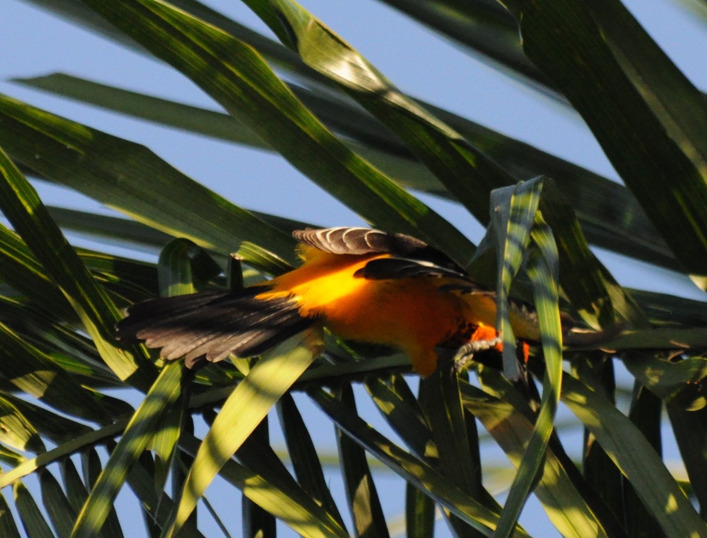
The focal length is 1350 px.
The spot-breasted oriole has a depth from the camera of 66.6 centimeters.
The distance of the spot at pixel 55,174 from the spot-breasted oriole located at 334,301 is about 15.1 centimeters.
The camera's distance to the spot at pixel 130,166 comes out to 60.8 centimeters.
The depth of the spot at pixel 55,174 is 60.4 centimeters.
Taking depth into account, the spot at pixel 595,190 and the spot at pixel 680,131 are 7.4 centimeters apart.
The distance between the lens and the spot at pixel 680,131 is 57.1 centimeters.
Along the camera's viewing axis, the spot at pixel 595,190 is 63.7 centimeters out.
